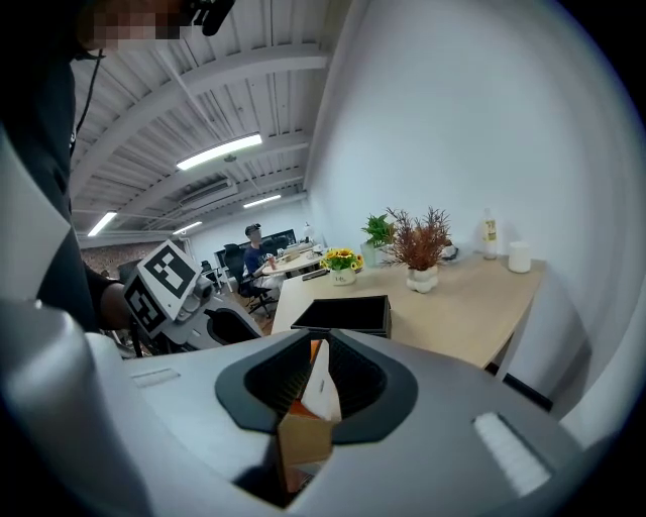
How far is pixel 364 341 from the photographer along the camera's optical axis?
0.271ft

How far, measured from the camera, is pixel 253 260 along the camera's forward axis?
217.7cm

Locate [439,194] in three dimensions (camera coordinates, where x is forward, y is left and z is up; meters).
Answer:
(0.722, -0.678, 0.358)

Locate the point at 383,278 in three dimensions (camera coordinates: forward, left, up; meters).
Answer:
(0.672, -0.279, -0.103)

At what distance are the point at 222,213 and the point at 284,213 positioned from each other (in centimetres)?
203.9

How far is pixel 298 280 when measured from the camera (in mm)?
1020

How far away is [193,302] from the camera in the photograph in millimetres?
150

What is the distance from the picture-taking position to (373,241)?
86.9 centimetres

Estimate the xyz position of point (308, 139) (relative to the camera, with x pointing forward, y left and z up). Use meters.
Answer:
(2.525, 0.276, 2.247)

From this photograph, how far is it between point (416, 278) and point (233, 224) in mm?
5249

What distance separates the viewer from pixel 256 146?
2.379m

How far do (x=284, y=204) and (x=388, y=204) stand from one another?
402.8 centimetres

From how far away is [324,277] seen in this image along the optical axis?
0.935 metres

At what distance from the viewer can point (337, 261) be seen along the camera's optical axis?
27.31 inches

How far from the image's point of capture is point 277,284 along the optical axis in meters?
2.102

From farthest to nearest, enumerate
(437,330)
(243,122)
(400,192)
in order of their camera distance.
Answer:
(243,122)
(400,192)
(437,330)

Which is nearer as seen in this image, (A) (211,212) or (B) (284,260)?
(B) (284,260)

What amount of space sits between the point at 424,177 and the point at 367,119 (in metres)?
0.776

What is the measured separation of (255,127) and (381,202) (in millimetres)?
2515

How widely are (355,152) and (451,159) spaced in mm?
1098

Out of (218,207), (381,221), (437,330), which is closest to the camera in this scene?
(437,330)

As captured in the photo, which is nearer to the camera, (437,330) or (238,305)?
(238,305)

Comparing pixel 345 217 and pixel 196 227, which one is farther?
pixel 196 227
